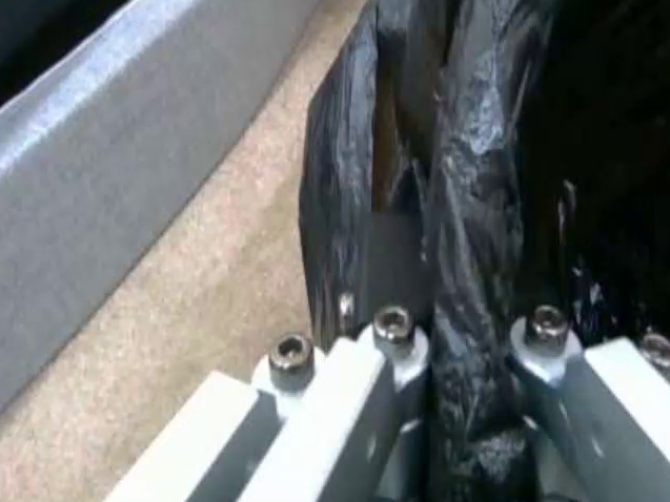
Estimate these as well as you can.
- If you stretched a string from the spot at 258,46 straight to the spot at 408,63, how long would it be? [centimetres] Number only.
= 54.3
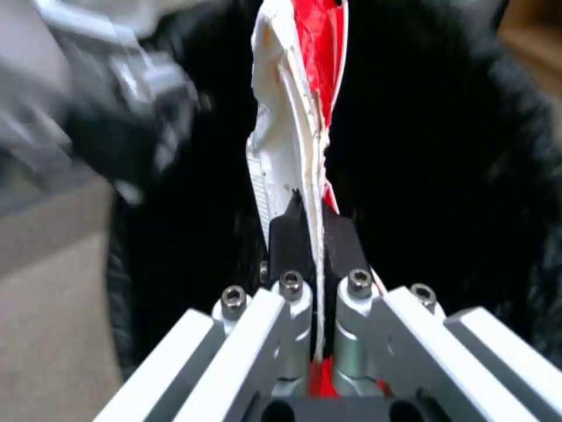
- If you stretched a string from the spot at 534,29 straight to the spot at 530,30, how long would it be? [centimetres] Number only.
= 1.2
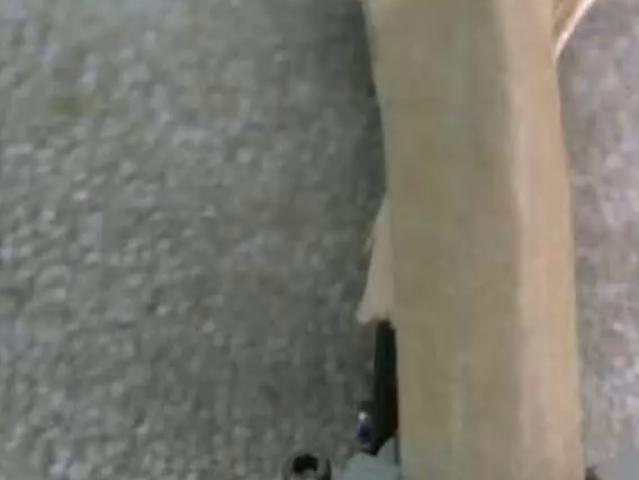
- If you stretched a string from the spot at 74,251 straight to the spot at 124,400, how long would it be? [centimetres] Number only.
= 2.4
